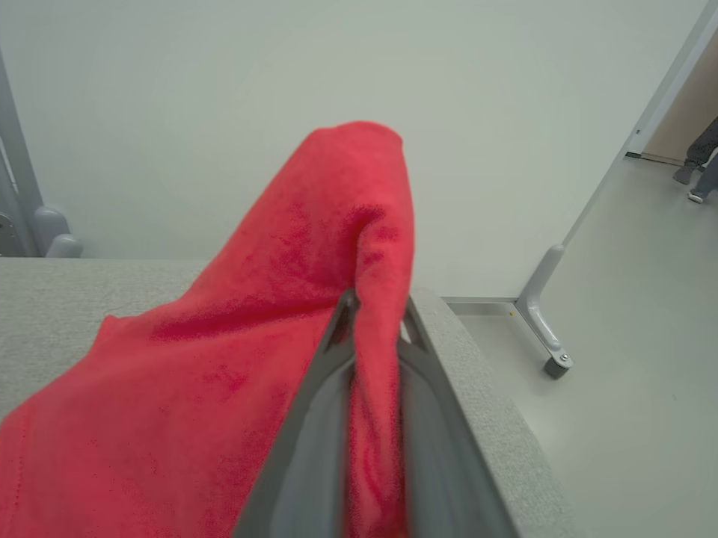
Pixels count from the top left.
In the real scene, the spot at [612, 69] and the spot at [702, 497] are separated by 0.927 m, point to point.
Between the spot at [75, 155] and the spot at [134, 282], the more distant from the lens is the spot at [75, 155].
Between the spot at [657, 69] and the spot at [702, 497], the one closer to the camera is the spot at [657, 69].
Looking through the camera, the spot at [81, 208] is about 0.556 m away.
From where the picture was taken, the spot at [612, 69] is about 0.641 m away.
